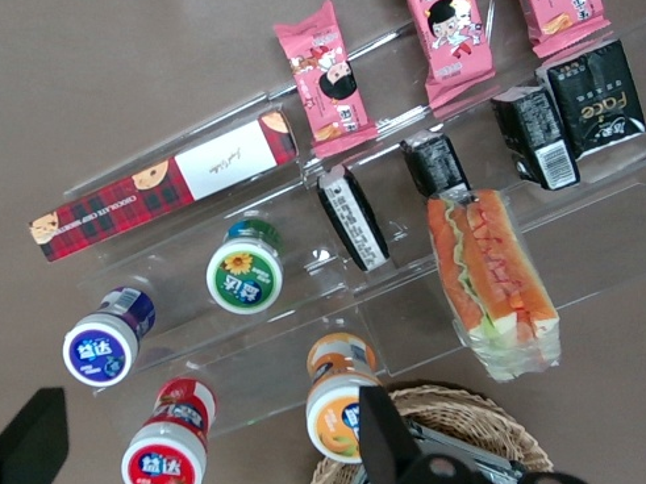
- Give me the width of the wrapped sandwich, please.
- Maybe 4.9 cm.
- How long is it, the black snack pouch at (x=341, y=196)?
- close to 8.0 cm
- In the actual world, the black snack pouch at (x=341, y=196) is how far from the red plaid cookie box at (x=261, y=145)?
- That's roughly 7.7 cm.
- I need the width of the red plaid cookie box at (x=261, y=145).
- Around 4.1 cm, I'd say.
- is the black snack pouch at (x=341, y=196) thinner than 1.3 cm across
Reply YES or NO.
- NO
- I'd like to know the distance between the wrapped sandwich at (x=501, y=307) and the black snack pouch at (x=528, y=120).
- I'd say 15.2 cm.
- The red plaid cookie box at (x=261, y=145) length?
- Estimated 23.4 cm.
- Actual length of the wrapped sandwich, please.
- Best guess, 12.6 cm.
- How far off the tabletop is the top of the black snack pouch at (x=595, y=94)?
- It reaches 12.1 cm.
